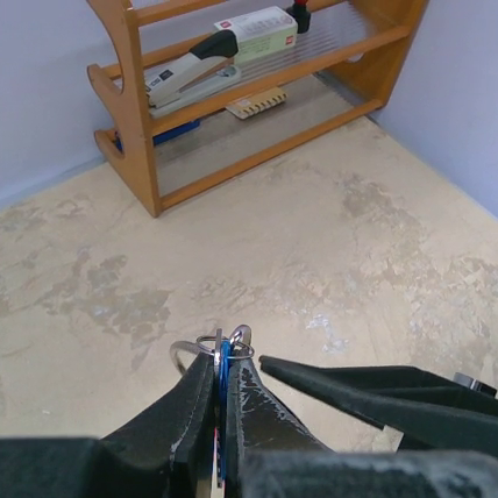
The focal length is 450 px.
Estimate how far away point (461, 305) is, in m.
0.620
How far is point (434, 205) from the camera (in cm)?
71.5
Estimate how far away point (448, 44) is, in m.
0.690
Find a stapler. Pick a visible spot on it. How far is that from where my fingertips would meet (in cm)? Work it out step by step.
Where the fingertips would meet: at (225, 359), depth ~ 14.8 cm
Stapler: at (172, 87), depth ~ 55.4 cm
Ahead = object depth - fingertip depth = 55.4 - 14.8 = 40.6 cm
Right of the fingertips ~ -8.7 cm
Down from the fingertips ~ -26.5 cm
Distance = sqrt(ahead**2 + right**2 + down**2) = sqrt(40.6**2 + (-8.7)**2 + (-26.5)**2) = 49.3 cm
